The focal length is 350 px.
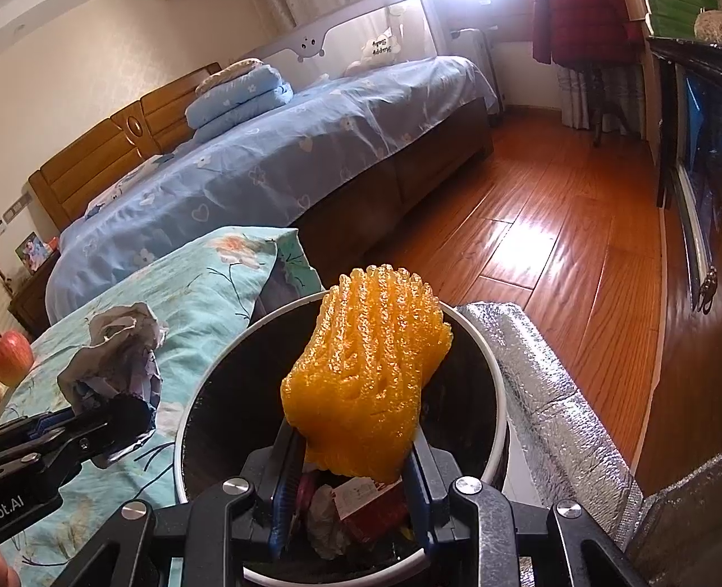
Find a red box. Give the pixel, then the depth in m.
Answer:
[374, 514], 0.197 m

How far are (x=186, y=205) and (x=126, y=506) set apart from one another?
66.7cm

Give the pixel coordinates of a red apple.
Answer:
[10, 359]

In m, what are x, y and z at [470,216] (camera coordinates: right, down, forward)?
(0.381, -0.273, 1.146)

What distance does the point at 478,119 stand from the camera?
136.8 centimetres

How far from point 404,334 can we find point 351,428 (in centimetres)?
3.4

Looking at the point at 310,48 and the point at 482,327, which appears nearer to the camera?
the point at 482,327

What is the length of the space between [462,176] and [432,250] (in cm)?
55.7

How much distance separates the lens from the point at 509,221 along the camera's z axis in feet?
3.500

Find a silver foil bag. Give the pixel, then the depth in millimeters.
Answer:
(554,396), 369 millimeters

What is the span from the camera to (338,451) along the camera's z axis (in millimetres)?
87

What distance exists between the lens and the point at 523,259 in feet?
2.985

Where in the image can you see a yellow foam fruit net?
[369, 373]

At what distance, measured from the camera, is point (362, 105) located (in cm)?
89.3

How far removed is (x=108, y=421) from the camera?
10.6 centimetres

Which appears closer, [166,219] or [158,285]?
[158,285]

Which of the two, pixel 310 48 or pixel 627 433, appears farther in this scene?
pixel 310 48

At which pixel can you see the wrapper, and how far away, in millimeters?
[122, 351], 121 millimeters

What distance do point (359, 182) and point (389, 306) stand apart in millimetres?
881

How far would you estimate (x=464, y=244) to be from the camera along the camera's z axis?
103.8cm

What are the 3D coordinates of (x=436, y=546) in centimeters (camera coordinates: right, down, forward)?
(1.7, 5.5, 6.0)

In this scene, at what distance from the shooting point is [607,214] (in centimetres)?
95.5
